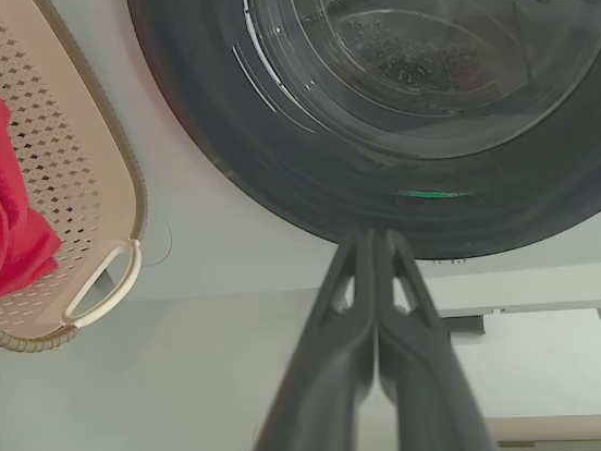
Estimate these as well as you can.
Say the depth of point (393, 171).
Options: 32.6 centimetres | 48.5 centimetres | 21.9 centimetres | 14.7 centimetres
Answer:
48.5 centimetres
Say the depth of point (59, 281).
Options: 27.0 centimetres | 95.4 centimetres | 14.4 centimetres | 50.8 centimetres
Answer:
50.8 centimetres
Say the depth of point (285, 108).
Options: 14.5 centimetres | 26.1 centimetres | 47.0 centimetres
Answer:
47.0 centimetres
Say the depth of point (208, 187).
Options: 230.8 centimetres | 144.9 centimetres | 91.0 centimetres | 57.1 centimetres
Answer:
57.1 centimetres
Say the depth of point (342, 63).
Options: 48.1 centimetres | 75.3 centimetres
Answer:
48.1 centimetres
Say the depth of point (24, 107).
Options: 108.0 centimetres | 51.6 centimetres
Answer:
51.6 centimetres
